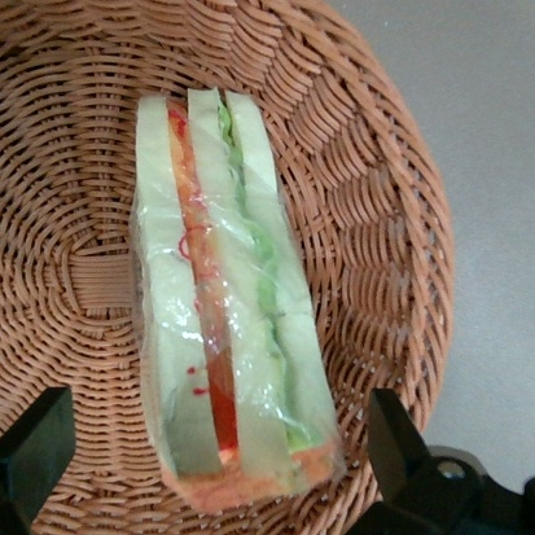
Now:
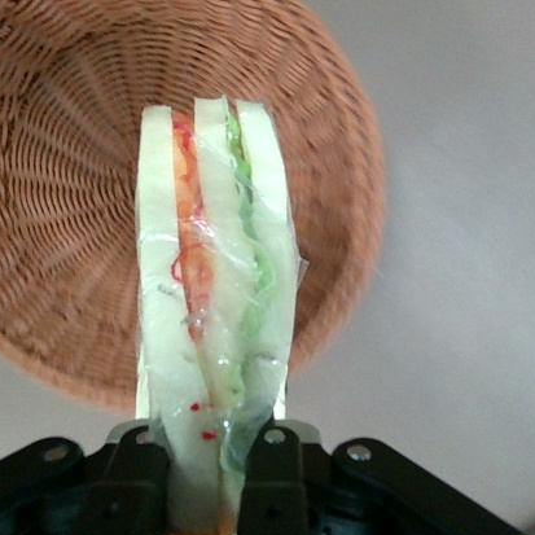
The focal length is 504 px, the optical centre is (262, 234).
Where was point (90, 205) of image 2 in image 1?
[9, 297]
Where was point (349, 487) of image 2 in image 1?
on the gripper
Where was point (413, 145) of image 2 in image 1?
[474, 229]
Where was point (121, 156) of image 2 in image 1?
[57, 228]
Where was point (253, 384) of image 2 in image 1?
moved
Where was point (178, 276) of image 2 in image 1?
moved
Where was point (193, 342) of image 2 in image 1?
moved
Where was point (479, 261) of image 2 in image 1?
out of view
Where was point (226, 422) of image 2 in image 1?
moved
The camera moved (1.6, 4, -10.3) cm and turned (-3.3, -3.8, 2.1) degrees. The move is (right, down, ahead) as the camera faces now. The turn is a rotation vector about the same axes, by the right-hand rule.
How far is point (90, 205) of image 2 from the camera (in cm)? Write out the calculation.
In image 1: (9, 297)
Lens distortion: small
Corrected for the turn = (9, 297) rotated by (3.3, 3.8, -2.1) degrees = (53, 275)
Shift in y = 275 - 205 = 70 px
Pixels from centre = 275 - 234 = 41 px
Depth = (focal length * move down - pixels from centre * move ahead) / shift = (504 * 4 - 41 * (-10.3)) / 70 = (2016 - (-422.3)) / 70 = 2438.3 / 70 = 34.8 cm
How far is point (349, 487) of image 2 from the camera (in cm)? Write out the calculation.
In image 1: it moves with the camera, so can't triangulate
Depth by eye ~ 10.4 cm
